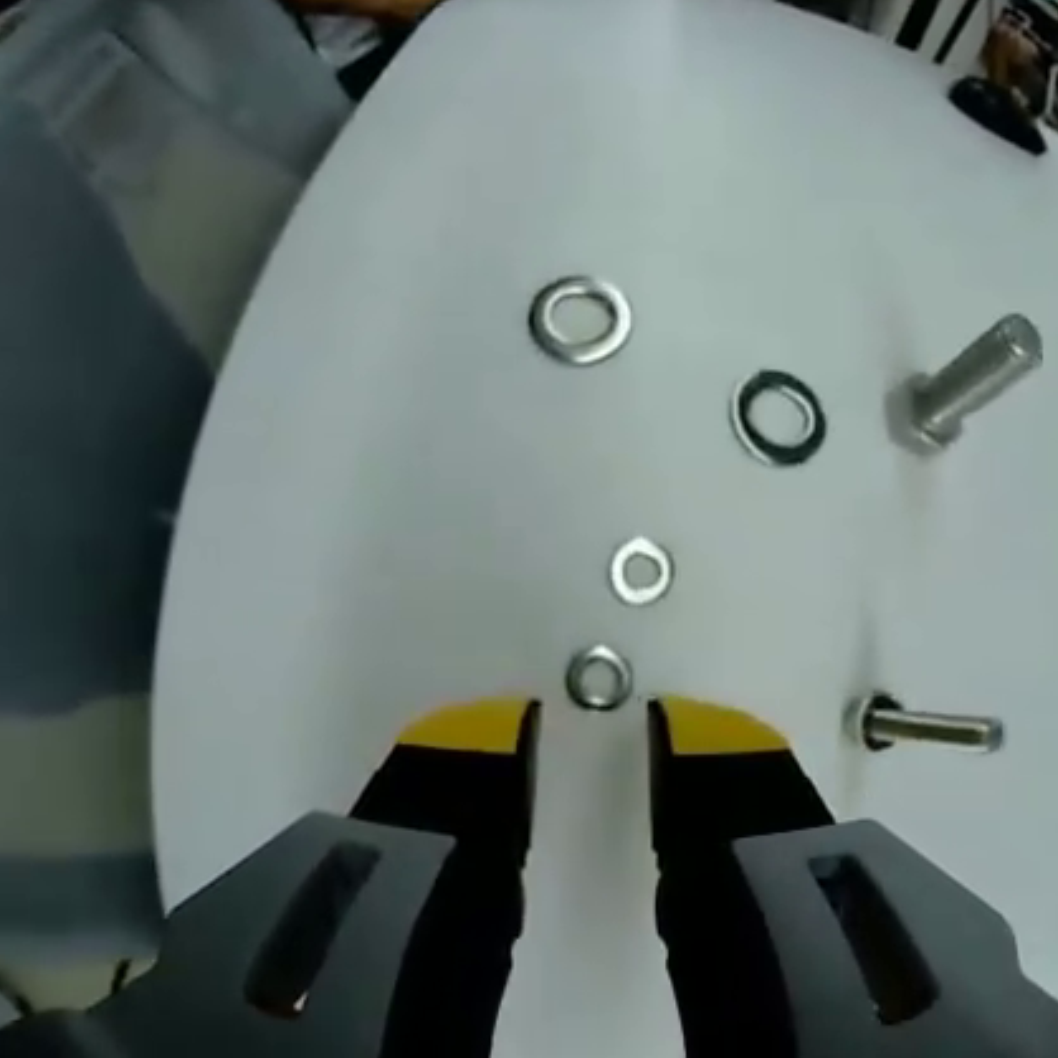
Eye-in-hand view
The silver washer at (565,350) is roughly 3.5cm across.
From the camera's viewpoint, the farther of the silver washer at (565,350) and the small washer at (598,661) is the silver washer.
